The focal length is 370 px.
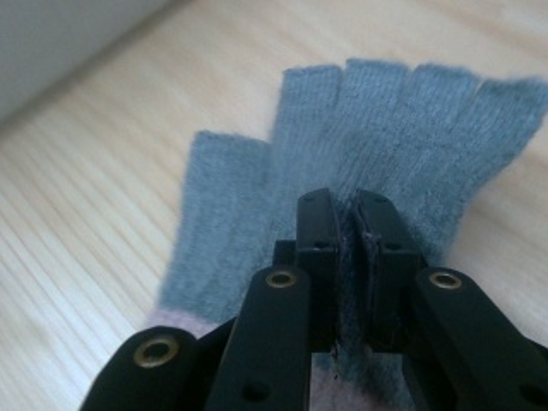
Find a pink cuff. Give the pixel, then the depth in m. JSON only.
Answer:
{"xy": [341, 394], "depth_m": 0.080}

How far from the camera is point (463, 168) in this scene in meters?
0.096

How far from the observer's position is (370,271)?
75 millimetres

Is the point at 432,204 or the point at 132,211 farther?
the point at 132,211

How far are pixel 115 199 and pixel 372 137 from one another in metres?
0.103

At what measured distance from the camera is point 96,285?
0.450ft

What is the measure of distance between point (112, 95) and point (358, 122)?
0.123 meters

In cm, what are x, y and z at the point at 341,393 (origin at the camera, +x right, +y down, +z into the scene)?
(1.5, 4.1, 8.0)

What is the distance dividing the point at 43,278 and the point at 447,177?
0.142m

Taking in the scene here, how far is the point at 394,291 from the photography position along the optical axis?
0.072m

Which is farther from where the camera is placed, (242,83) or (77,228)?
(242,83)

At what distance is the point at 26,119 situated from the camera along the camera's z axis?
17.9 centimetres

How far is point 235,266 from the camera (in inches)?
4.02

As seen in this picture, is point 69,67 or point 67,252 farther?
point 69,67

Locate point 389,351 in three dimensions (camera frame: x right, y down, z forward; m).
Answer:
(0.024, 0.030, 0.074)

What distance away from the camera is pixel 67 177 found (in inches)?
6.32

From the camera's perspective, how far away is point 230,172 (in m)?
0.123

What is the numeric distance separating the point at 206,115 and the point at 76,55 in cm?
6.8
